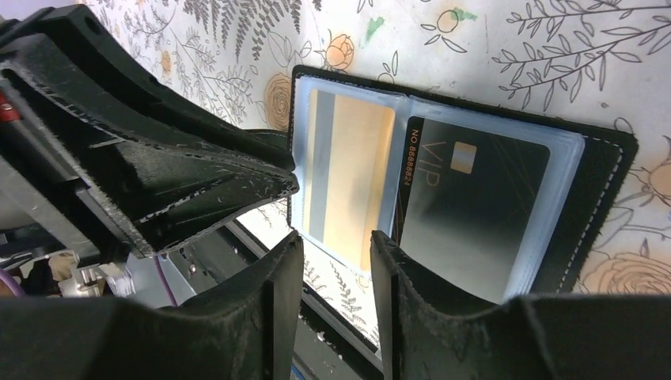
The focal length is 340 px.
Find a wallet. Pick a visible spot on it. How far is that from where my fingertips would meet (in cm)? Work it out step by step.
Where the fingertips would meet: pixel (336, 236), depth: about 14.9 cm
Wallet: pixel (485, 182), depth: about 12.6 cm
Ahead = object depth - fingertip depth = 12.6 - 14.9 = -2.3 cm
Right of the fingertips: about 5.5 cm
Down from the fingertips: about -2.3 cm
Total distance = sqrt(ahead^2 + right^2 + down^2) = sqrt((-2.3)^2 + 5.5^2 + (-2.3)^2) = 6.4 cm
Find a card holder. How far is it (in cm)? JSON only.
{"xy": [593, 152], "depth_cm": 10.4}
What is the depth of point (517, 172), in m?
0.12
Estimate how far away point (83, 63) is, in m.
0.14
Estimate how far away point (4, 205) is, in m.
0.14
